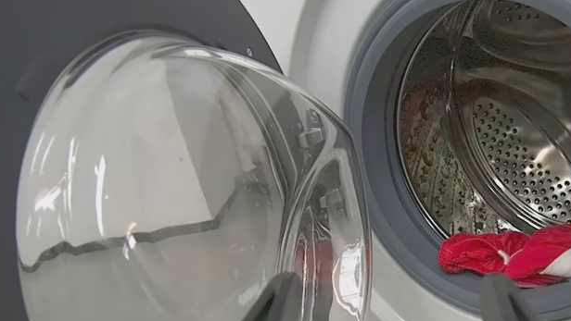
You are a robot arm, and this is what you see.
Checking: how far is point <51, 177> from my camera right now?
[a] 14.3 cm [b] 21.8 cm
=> b
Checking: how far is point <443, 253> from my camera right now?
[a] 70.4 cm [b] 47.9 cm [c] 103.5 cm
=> b
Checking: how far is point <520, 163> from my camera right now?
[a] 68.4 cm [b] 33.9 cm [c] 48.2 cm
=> a
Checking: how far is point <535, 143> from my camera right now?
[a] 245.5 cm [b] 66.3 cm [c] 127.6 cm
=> b
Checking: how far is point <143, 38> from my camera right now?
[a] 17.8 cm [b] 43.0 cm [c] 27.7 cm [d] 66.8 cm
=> c
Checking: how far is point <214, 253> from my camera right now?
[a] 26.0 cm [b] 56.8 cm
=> a
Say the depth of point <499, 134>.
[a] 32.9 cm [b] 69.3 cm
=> b
